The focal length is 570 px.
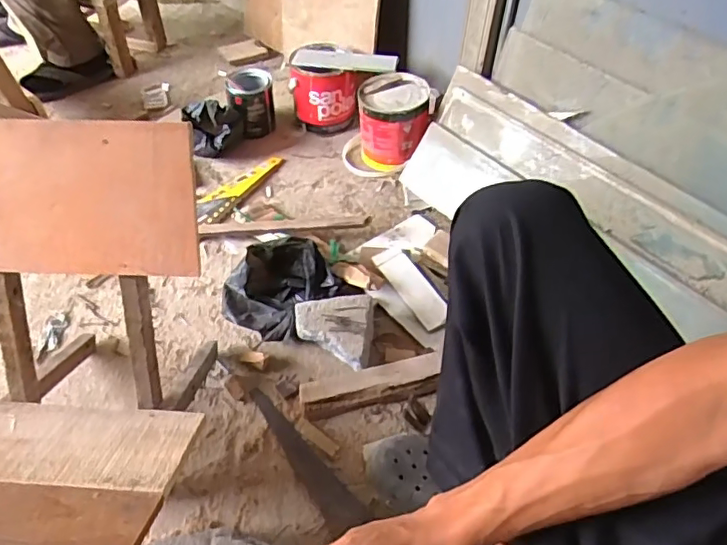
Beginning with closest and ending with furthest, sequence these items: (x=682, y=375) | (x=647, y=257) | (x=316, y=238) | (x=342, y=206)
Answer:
(x=682, y=375) → (x=647, y=257) → (x=316, y=238) → (x=342, y=206)

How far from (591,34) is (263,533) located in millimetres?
983

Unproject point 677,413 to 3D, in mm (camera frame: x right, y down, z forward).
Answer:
(206, 92, 373)

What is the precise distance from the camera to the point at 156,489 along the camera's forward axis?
57.1cm

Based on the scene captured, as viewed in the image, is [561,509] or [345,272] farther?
[345,272]

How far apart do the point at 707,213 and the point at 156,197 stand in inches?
32.02

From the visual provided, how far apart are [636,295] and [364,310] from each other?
0.500 meters

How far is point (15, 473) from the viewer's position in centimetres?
58.1

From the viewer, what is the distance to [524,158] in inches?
42.54

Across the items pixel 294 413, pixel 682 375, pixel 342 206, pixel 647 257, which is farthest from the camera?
pixel 342 206

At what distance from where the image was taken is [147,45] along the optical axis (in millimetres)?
1553

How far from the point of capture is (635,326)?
0.470m

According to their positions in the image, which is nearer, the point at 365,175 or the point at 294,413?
the point at 294,413

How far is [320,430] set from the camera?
84.8cm

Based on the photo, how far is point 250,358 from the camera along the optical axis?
92.6cm

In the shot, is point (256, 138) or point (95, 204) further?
point (256, 138)

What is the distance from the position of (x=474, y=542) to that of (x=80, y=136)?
21.77 inches

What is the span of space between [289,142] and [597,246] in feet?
3.130

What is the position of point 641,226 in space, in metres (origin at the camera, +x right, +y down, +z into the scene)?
(0.469, -0.077, 0.965)

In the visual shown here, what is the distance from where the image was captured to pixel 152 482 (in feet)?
1.899

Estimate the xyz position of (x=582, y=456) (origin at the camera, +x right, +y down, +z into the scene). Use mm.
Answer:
(155, 131, 402)

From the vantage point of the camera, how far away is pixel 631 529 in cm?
42.1

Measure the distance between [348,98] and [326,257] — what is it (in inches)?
17.63
